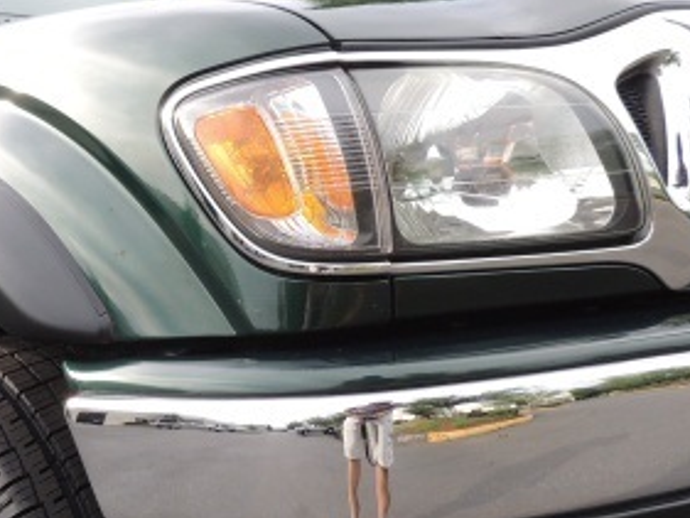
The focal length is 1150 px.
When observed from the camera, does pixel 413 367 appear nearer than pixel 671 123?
Yes

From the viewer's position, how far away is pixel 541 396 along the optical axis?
108cm

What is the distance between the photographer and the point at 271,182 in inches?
46.7

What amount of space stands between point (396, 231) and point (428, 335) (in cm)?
11

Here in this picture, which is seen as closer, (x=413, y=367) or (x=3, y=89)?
(x=413, y=367)

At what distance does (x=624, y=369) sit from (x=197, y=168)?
0.47 m

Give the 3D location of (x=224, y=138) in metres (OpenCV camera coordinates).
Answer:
(-0.13, -0.13, 1.21)

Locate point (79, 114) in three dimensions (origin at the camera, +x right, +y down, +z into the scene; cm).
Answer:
(-31, -17, 130)

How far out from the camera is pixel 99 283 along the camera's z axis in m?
1.21

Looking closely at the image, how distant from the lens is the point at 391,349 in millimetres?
1122

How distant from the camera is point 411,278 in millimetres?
1159

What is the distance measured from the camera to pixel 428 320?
1.18 m

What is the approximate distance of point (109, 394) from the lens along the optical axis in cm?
114

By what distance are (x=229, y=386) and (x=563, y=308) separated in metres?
0.38

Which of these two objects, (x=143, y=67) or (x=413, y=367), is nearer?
(x=413, y=367)

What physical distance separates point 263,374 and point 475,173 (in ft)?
1.09

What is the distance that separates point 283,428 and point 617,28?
2.17 ft

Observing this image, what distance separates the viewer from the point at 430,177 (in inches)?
48.0

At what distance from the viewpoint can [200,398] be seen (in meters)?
1.09

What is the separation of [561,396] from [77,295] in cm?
51

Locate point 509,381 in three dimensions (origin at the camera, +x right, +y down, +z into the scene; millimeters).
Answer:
(149, 112, 1077)
